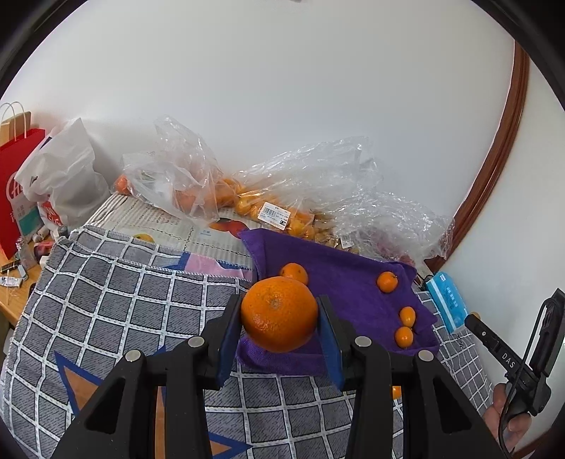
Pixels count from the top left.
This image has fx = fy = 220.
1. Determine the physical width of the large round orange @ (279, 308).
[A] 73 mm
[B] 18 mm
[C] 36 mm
C
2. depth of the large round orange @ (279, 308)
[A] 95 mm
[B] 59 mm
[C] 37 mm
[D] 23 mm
A
